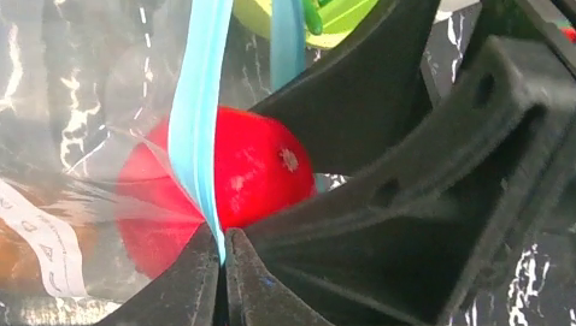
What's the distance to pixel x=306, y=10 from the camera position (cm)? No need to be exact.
Around 35cm.

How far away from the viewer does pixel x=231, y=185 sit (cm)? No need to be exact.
Roughly 17cm from the viewpoint.

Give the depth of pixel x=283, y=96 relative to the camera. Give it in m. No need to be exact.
Close to 0.21m.

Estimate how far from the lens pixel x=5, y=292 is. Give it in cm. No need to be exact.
Looks like 32cm.

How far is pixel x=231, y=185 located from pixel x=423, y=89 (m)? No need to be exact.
That's roughly 0.08m.

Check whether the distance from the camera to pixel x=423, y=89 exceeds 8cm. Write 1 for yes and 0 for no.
1

